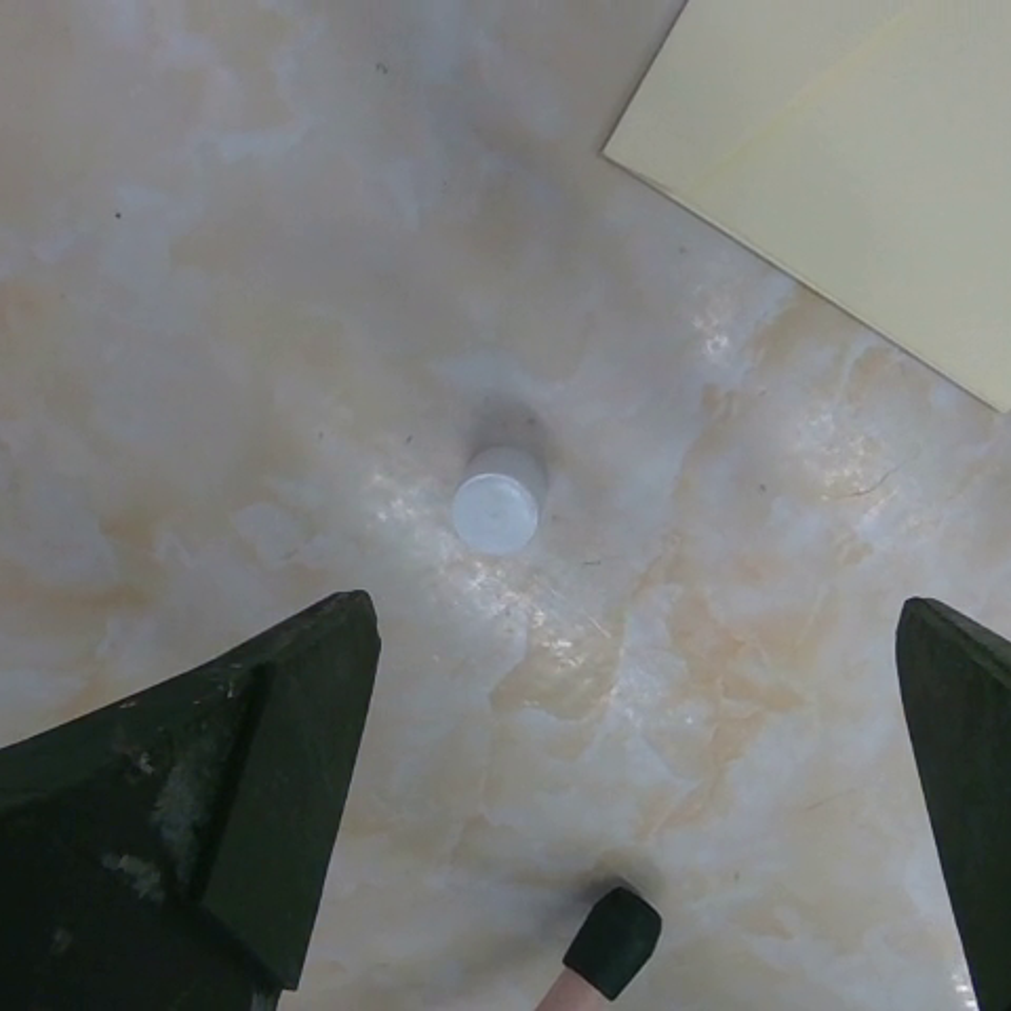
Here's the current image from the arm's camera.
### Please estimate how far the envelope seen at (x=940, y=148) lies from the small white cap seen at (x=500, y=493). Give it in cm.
approx. 12.0 centimetres

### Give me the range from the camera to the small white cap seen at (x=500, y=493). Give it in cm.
approx. 19.8 centimetres

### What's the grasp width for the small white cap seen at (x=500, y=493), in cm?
approx. 1.8 centimetres

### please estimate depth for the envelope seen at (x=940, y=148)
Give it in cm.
approx. 19.3 centimetres

